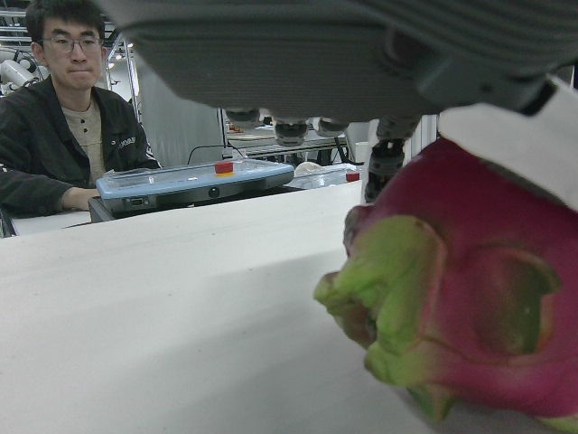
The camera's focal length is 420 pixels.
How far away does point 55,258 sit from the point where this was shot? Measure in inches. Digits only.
13.9
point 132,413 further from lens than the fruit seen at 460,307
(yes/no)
yes
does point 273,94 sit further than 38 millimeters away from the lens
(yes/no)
yes
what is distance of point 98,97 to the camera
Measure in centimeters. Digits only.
125.6
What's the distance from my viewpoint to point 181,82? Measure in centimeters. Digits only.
8.8
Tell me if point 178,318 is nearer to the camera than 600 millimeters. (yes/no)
yes
